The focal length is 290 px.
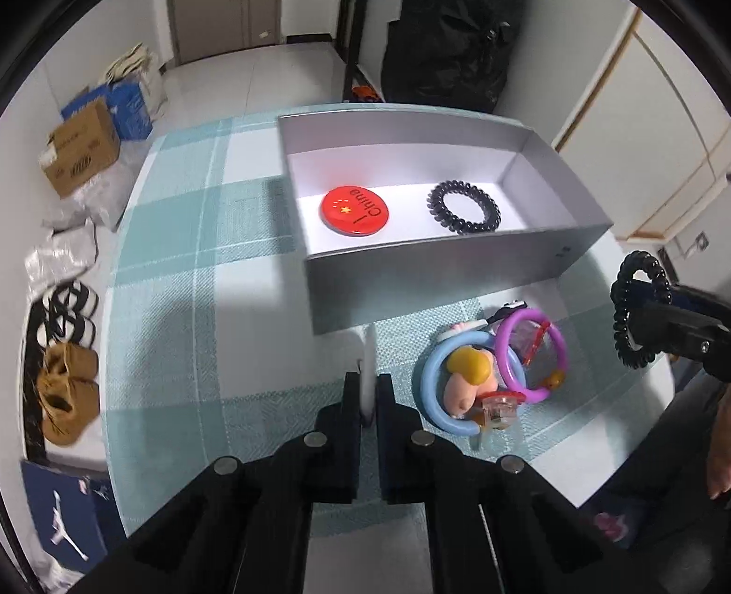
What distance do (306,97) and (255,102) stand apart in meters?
0.232

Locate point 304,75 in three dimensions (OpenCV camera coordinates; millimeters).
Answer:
(-323, -1185, 1169)

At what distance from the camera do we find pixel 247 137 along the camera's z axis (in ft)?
0.681

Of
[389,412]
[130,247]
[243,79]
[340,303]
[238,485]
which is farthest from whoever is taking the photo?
[243,79]

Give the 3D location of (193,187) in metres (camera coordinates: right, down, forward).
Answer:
(-0.126, -0.082, 0.173)

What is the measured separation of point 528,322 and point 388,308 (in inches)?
3.07

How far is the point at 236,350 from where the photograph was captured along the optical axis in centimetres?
12.7

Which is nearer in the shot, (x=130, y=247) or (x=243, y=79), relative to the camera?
(x=130, y=247)

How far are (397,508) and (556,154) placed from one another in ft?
0.776

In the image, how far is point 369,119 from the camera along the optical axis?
0.145 metres

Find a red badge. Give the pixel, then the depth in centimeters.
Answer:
(355, 210), 16.9 centimeters

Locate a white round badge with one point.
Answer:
(367,369)

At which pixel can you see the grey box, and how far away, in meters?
(437, 271), 0.114 meters

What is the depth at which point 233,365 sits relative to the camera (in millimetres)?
124

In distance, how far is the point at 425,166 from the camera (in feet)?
0.606

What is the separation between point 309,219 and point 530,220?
166 mm

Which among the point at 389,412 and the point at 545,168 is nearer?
the point at 389,412

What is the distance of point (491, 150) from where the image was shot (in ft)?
0.591

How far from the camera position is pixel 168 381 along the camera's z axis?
113 millimetres

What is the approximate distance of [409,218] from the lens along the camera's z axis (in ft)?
0.591
